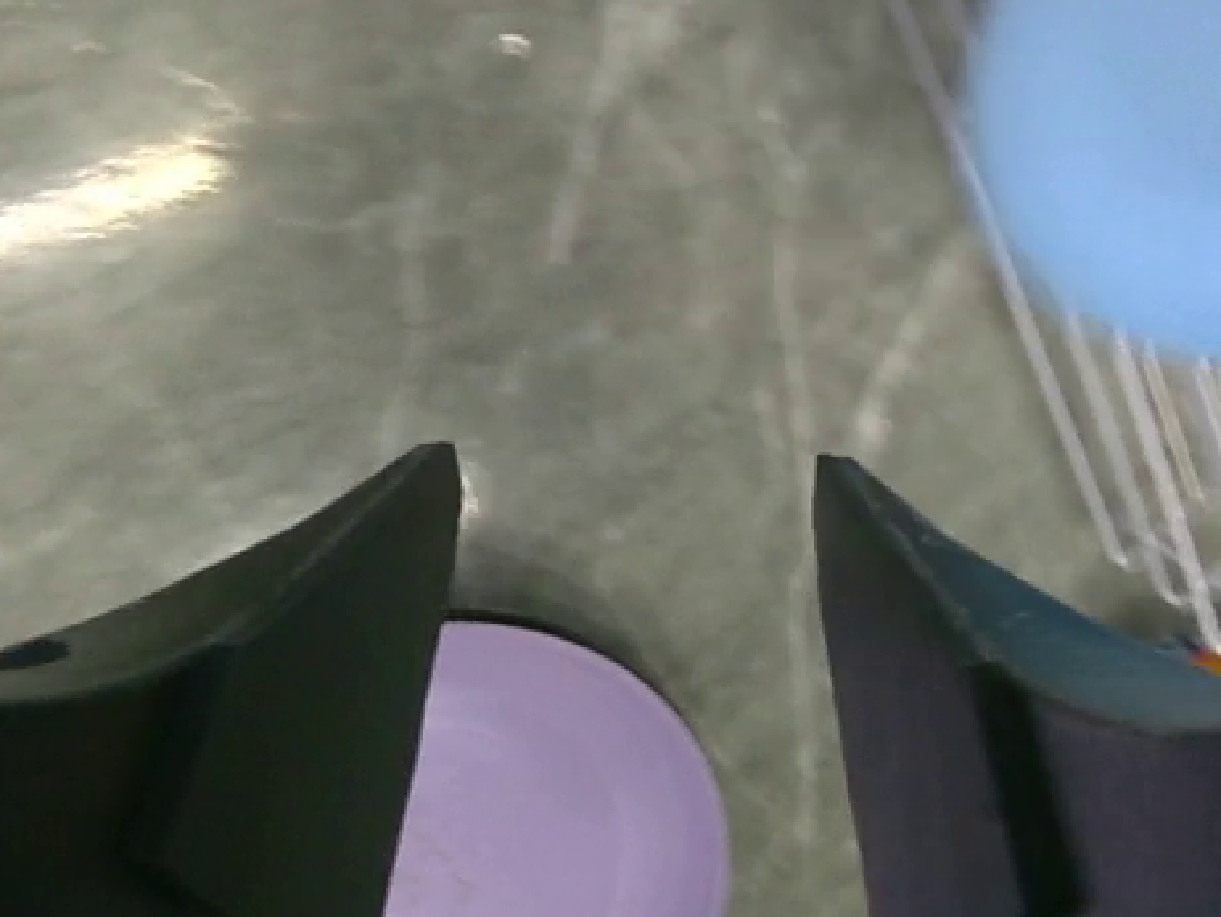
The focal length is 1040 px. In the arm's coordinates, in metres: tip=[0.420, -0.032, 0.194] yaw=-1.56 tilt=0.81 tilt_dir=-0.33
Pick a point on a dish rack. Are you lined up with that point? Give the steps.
Dish rack: at (1211, 474)
Where the gripper would land if lowered straight down: (463, 341)
Offset right in the picture: about 0.315 m
Offset up in the picture: about -0.066 m
Picture right, in the arm's axes = (cos(yaw), sin(yaw)) = (cos(-1.56), sin(-1.56)) = (0.011, -1.000)
Picture up, in the arm's axes = (-sin(yaw), cos(yaw)) = (1.000, 0.011)
Move = offset right * picture right + offset up * picture up = 0.315 * (0.011, -1.000) + (-0.066) * (1.000, 0.011) = (-0.063, -0.316) m
Goal = tip + move = (0.420, -0.032) + (-0.063, -0.316) = (0.357, -0.348) m
Distance to move = sqrt((-0.063)^2 + (-0.316)^2) = 0.322 m
Lined up (within 0.02 m)? 0.322 >= 0.02, so no
